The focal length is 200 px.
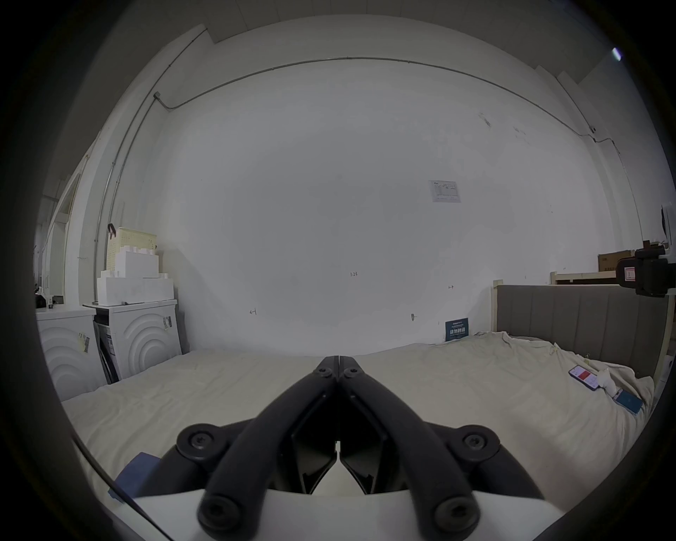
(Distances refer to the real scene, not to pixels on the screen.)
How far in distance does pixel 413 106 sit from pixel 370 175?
0.842 meters

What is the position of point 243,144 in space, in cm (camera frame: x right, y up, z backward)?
(-74.2, 99.2, -124.1)

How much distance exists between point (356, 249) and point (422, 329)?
2.073 ft

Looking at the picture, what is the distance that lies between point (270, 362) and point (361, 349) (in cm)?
52.6

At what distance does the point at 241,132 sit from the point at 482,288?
2.159m

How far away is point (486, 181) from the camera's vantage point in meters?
1.140

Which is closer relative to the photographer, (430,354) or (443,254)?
(430,354)

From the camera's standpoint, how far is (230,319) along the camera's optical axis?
1173 millimetres

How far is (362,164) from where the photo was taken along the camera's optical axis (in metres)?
1.184

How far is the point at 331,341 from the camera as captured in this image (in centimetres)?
113.3

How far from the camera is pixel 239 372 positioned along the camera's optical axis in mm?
811

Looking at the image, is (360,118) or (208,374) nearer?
(208,374)

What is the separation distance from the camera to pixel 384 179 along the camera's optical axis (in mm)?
1173

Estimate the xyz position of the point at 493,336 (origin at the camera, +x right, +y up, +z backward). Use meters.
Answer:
(0.907, -0.381, -0.896)

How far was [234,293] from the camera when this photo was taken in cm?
118.2

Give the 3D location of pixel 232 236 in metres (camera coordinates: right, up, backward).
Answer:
(-0.711, 0.232, -1.203)

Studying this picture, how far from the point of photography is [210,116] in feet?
4.238

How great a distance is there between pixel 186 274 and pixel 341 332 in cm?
119.8

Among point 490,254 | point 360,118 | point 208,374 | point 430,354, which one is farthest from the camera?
point 360,118

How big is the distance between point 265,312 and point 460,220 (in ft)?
4.557

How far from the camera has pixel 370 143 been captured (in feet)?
3.903

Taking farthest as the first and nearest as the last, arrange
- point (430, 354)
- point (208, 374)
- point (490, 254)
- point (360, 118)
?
1. point (360, 118)
2. point (490, 254)
3. point (430, 354)
4. point (208, 374)

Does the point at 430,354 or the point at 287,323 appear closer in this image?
the point at 430,354
